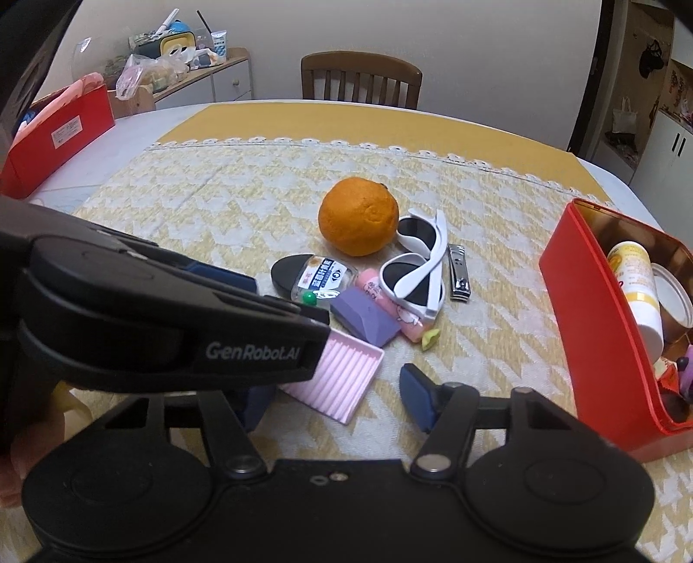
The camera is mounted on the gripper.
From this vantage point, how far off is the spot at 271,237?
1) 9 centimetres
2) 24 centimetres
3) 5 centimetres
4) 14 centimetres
2

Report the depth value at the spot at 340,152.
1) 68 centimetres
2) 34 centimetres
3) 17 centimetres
2

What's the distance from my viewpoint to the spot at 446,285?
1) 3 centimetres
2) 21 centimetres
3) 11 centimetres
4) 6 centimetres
2

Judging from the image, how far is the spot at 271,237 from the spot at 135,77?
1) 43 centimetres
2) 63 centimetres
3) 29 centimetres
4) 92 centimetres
2

